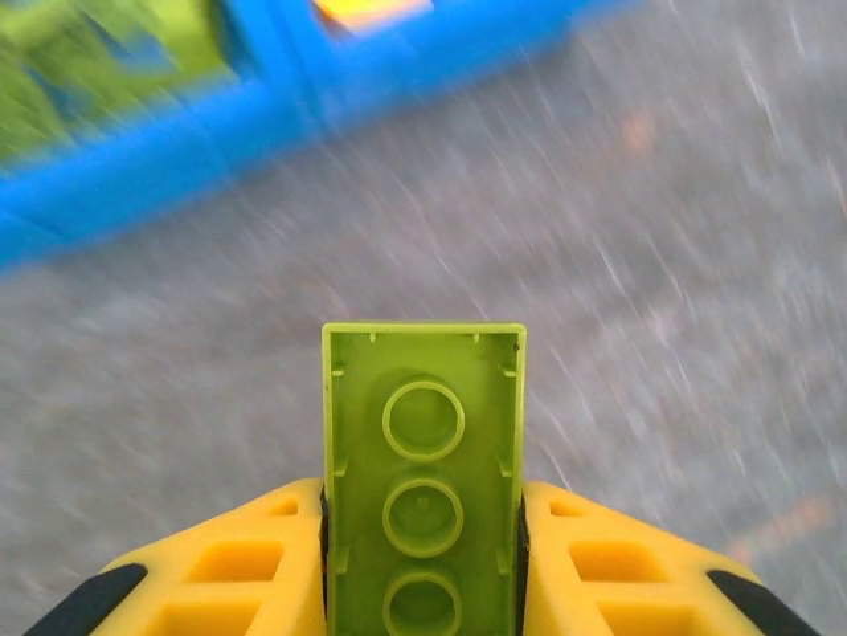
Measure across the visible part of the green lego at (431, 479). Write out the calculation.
Real size ~ 3.1 cm
Edges: (324, 479), (520, 479)
Apparent size = 520 - 324 = 196 px
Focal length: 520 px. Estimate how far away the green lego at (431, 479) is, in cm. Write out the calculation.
Depth = focal length * real size / apparent size = 520 * 3.1 / 196 = 8.2 cm
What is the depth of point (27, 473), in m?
0.204
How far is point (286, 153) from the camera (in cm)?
23.9
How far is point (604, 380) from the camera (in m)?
0.206
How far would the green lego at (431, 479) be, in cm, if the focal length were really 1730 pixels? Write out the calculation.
Depth = focal length * real size / apparent size = 1730 * 3.1 / 196 = 27.4 cm
